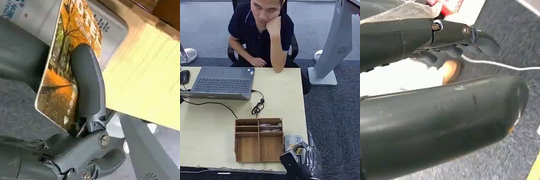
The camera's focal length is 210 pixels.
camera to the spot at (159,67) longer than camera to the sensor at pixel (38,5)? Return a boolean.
True
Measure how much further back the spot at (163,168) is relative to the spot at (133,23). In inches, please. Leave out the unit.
36.1
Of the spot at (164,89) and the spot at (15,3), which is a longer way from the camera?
spot at (164,89)
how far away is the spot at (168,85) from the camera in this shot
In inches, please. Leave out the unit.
13.3
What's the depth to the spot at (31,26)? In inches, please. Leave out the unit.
7.2
